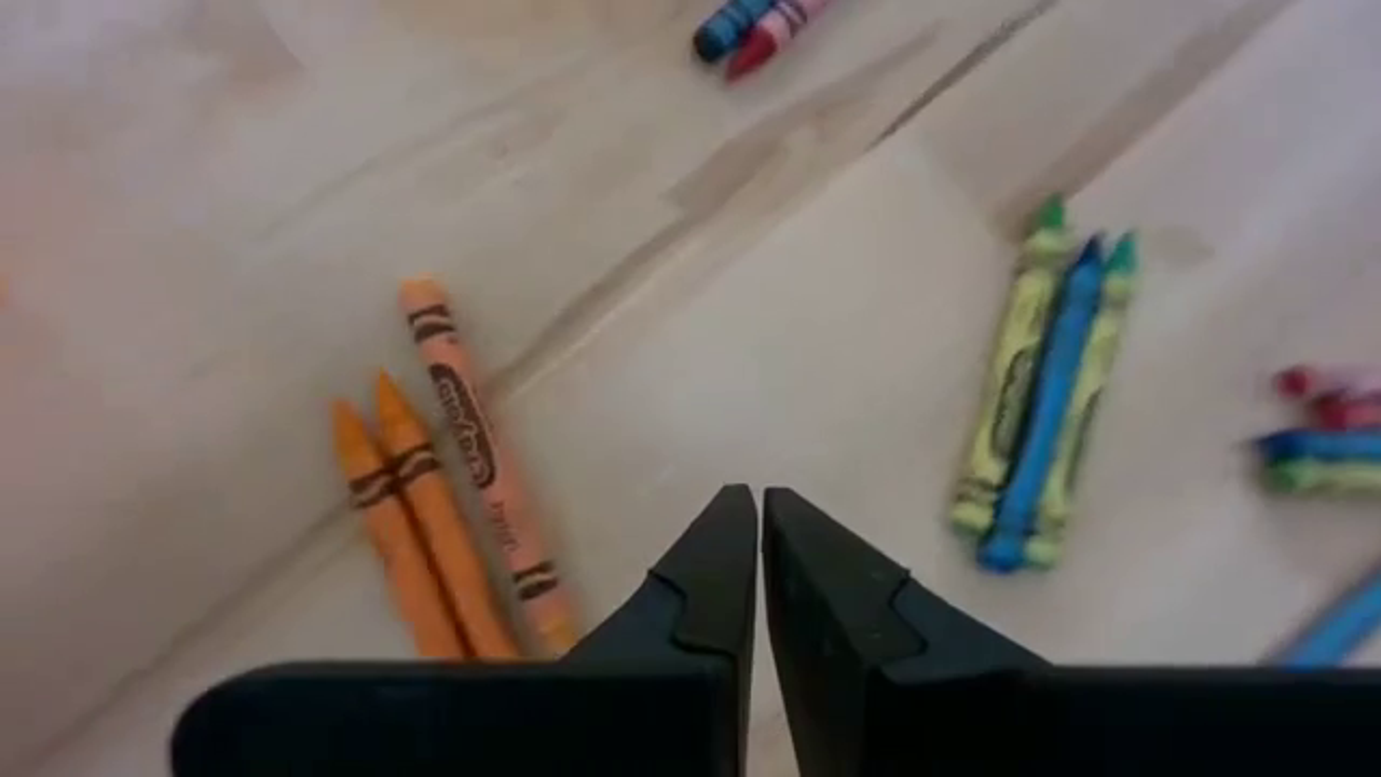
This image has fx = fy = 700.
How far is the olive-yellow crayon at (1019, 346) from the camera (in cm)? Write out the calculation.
Actual size: about 9.0 cm
Edge pixels: (966, 532), (1062, 201)
Apparent size = sqrt((1062 - 966)^2 + (532 - 201)^2) = 345 px
Distance = focal length * actual size / apparent size = 700 * 9.0 / 345 = 18.3 cm
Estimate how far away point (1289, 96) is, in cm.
19.9
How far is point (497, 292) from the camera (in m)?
0.16
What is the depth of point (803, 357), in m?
0.17
